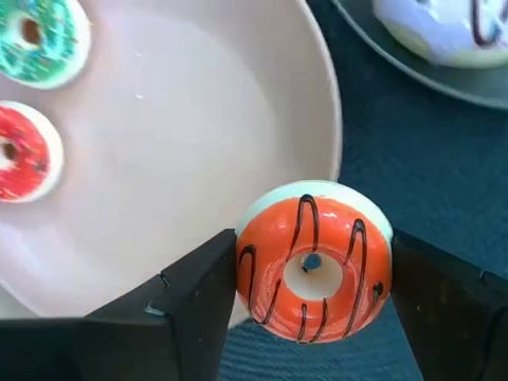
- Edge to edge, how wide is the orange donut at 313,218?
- The orange donut at 313,218: about 0.042 m.
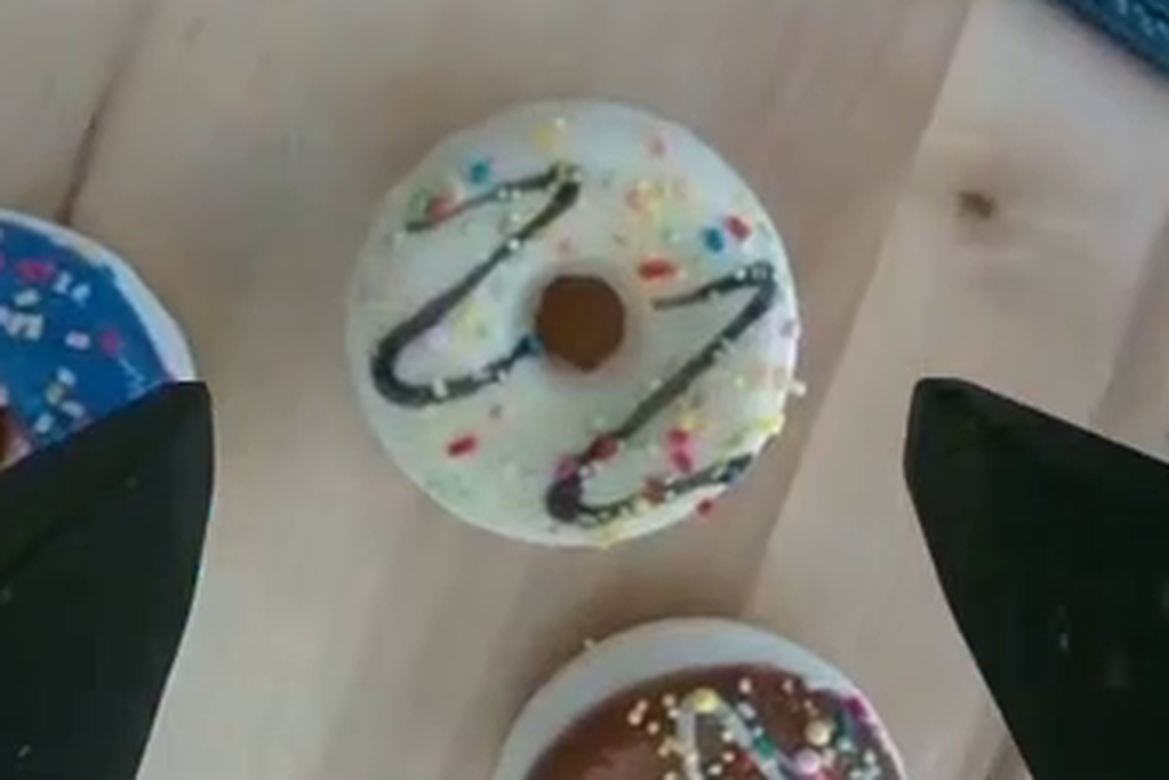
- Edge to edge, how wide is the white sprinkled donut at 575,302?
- The white sprinkled donut at 575,302: about 0.046 m.
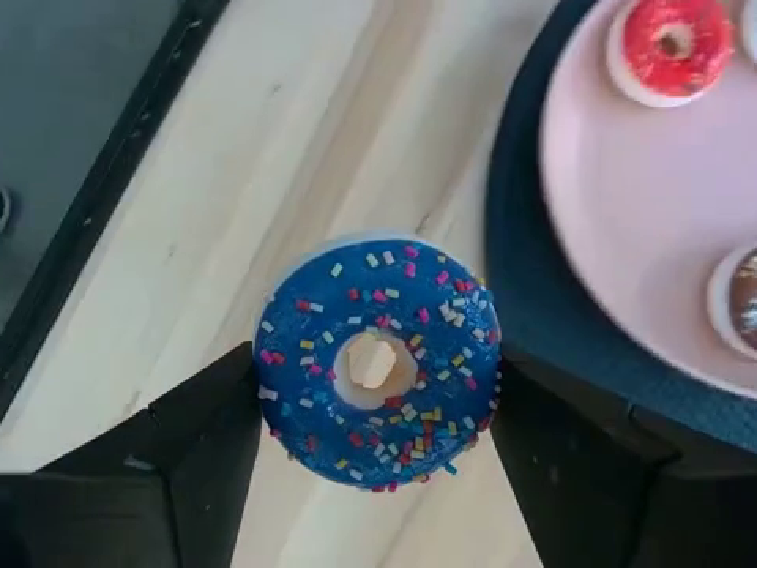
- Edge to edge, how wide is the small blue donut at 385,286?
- The small blue donut at 385,286: about 0.043 m.
